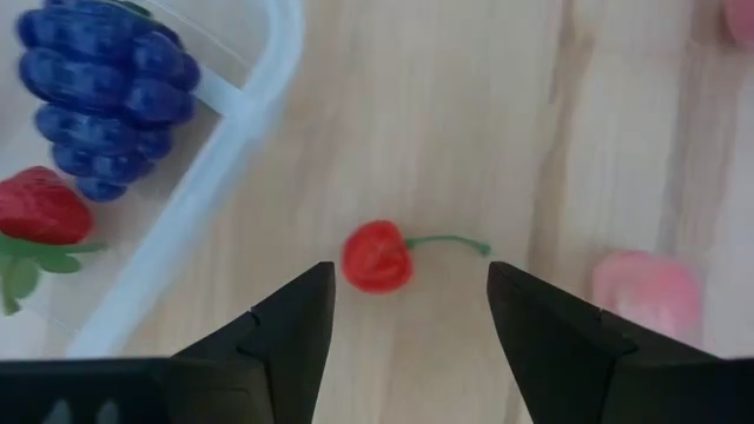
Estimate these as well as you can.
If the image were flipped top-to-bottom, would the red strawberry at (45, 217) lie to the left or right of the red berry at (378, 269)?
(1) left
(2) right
1
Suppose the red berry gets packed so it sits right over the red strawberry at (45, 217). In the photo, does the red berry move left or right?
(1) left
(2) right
1
